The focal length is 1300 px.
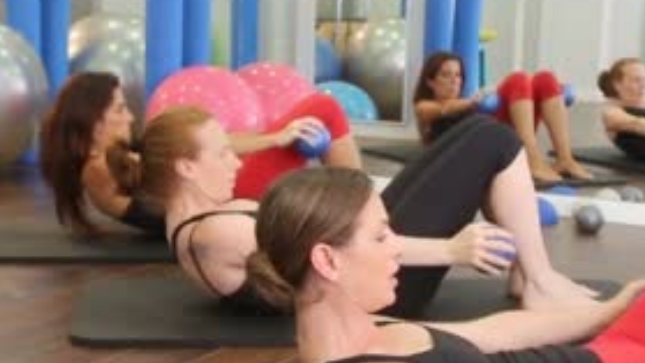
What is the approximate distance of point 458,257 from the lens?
266 cm

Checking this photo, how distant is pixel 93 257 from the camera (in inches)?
172

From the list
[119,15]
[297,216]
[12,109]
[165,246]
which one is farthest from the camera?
[119,15]

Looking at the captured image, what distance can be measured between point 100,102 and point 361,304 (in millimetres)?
2473

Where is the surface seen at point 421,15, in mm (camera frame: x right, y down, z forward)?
(476, -794, 6272)

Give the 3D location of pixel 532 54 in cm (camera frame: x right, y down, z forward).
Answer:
(90, -54, 559)

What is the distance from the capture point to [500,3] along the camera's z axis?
566cm

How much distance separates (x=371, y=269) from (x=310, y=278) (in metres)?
0.10

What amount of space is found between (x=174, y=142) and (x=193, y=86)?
7.11 ft

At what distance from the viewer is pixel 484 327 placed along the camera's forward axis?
92.6 inches

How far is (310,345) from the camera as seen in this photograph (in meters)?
2.11

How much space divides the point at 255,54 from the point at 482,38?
1.56 meters

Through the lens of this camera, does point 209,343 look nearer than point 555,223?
Yes

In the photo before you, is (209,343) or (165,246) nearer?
(209,343)

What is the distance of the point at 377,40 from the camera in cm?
648

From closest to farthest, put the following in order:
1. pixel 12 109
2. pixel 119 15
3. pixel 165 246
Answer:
1. pixel 165 246
2. pixel 12 109
3. pixel 119 15

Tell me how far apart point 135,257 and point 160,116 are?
3.80 feet

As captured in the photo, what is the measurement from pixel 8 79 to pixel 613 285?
3007mm

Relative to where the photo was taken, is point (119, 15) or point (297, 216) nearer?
point (297, 216)

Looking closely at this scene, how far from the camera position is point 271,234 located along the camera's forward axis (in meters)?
2.05

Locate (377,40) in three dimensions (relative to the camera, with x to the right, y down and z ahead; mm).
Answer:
(275, -695, 6477)

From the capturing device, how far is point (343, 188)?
2.03 metres

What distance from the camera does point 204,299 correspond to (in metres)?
3.78
